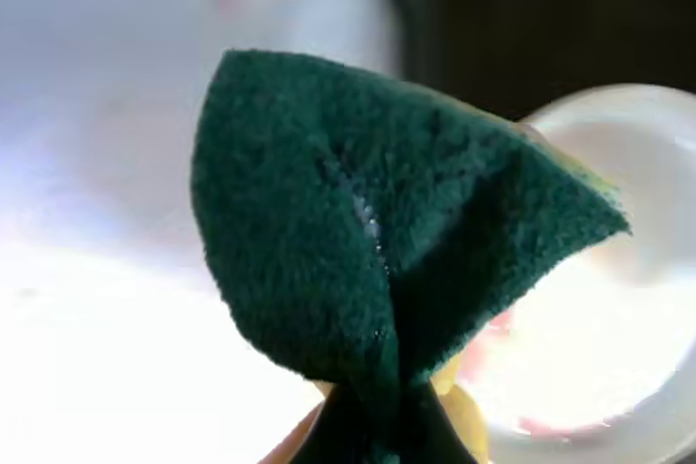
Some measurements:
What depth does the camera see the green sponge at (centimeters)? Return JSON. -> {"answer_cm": 8.5}
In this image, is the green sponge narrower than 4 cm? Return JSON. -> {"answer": false}
